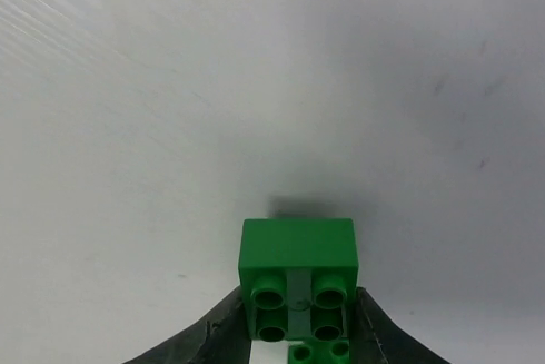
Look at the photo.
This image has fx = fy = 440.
Input: Give your best guess for how wide the green lego brick at 298,265 is. A rough figure will do.
Output: About 3 centimeters
Input: what depth is the green lego brick at 298,265 at
A rough figure will do.
Output: About 11 centimeters
